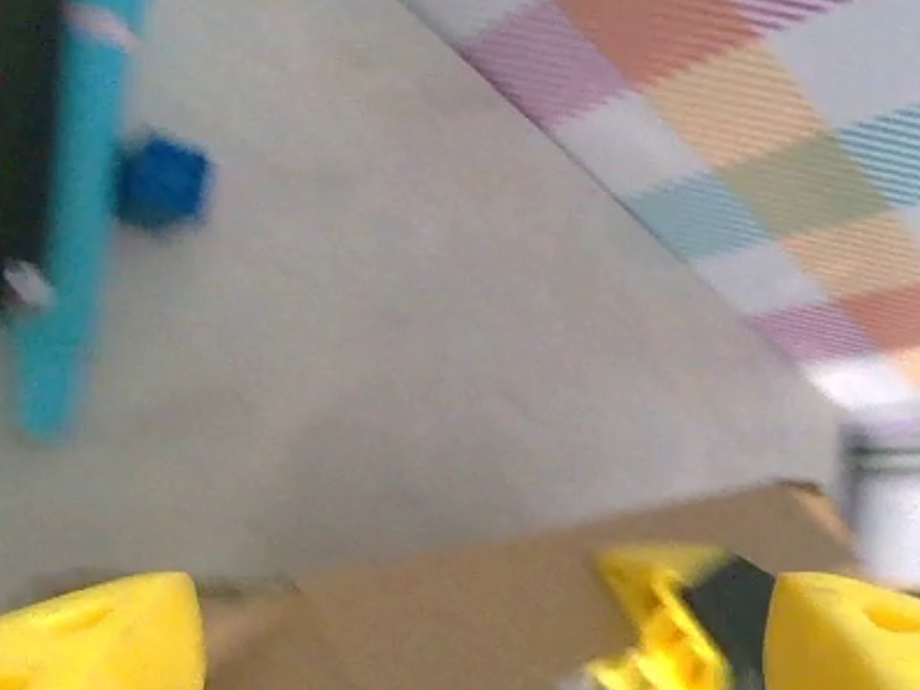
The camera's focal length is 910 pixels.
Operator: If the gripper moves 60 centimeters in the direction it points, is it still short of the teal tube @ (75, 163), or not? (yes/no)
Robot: no
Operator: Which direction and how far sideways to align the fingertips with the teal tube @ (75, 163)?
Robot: left 16.3 centimeters
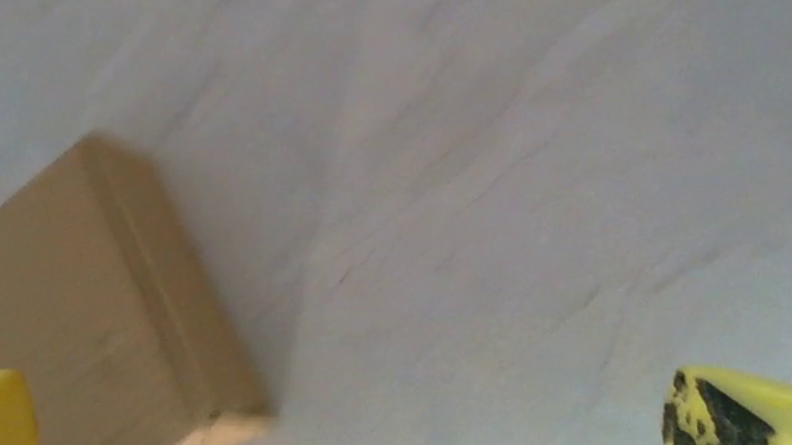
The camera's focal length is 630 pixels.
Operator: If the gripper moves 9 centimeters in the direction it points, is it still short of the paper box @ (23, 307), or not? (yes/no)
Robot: yes
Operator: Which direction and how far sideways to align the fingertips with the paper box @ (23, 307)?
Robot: left 15.9 centimeters
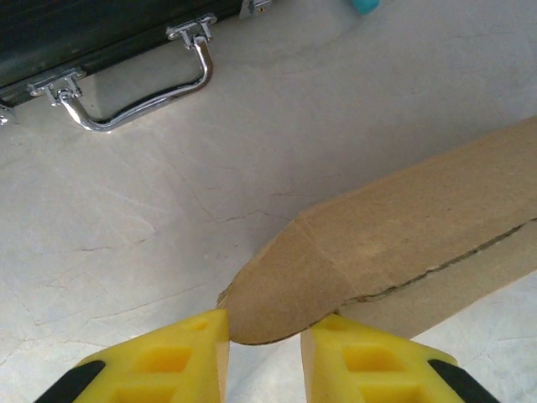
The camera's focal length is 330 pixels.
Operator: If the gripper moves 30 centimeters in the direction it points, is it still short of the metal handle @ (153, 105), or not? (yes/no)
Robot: no
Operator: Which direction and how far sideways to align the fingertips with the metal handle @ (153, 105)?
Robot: left 8.1 centimeters
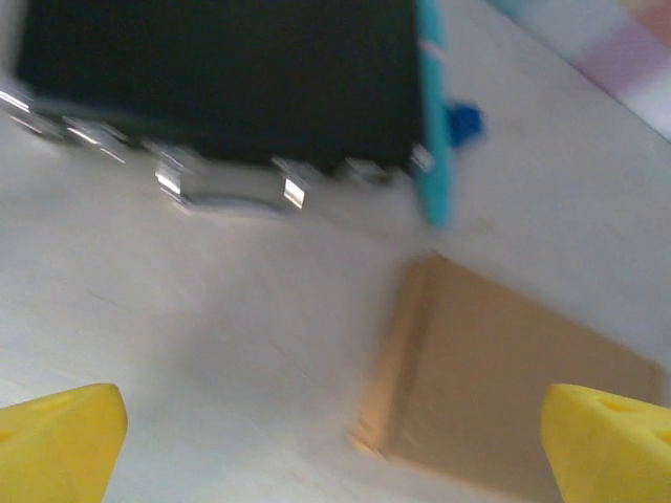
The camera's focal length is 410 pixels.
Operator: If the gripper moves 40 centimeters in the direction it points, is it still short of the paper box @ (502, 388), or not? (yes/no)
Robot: no
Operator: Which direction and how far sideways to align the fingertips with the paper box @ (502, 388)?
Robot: right 13.9 centimeters
